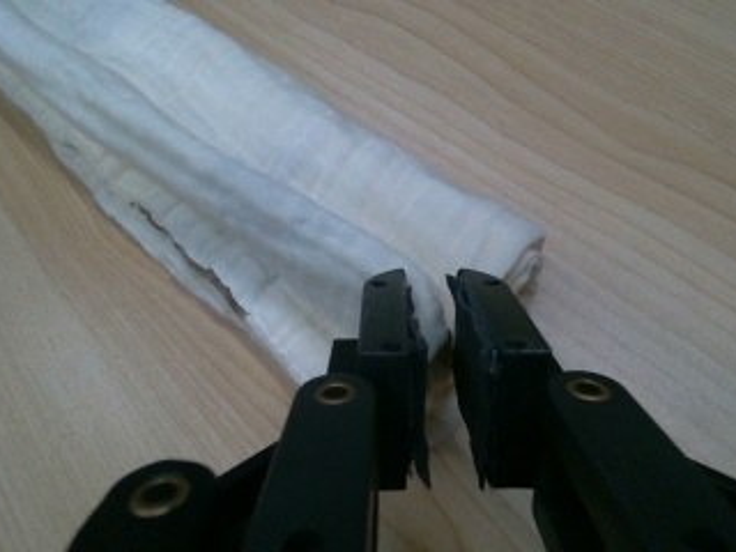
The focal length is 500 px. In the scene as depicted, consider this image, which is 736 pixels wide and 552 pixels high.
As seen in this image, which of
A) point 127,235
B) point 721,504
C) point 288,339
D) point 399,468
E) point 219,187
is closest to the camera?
point 721,504

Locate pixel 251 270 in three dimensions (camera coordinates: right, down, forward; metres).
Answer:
(-0.030, -0.001, 0.133)

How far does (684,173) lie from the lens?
0.488 feet

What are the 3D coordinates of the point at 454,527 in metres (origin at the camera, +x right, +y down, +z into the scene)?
(0.019, 0.057, 0.111)

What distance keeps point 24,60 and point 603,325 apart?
0.21 meters

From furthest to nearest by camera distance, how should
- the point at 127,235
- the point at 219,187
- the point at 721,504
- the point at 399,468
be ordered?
the point at 127,235
the point at 219,187
the point at 399,468
the point at 721,504

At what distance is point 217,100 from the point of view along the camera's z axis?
0.17 m

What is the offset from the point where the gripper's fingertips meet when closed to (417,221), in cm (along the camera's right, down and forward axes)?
(0.0, -2.1, 2.1)

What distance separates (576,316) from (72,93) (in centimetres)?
18.0

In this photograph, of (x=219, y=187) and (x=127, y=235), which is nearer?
(x=219, y=187)

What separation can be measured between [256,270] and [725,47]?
0.590ft

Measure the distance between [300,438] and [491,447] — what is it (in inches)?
1.20

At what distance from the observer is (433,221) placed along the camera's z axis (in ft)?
0.43

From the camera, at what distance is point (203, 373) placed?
0.14m

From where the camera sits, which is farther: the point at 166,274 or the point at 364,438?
the point at 166,274

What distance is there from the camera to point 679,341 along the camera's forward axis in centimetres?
12.5

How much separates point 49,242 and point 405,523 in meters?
0.14

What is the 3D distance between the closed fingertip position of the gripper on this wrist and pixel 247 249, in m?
0.05

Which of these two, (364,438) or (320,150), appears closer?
(364,438)

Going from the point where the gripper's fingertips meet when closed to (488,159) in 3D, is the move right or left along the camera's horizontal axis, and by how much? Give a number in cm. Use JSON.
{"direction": "right", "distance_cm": 2.5}

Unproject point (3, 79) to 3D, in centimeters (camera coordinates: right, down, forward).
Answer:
(-13.6, -7.4, 19.1)

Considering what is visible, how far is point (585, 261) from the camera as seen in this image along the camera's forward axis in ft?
0.45

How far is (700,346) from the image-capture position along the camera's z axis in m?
0.12

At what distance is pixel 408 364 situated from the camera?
0.07 m

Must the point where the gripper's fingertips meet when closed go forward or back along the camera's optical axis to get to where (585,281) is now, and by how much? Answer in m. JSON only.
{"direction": "forward", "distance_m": 0.024}

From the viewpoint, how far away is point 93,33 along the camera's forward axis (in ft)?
0.65

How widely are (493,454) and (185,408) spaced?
8.8cm
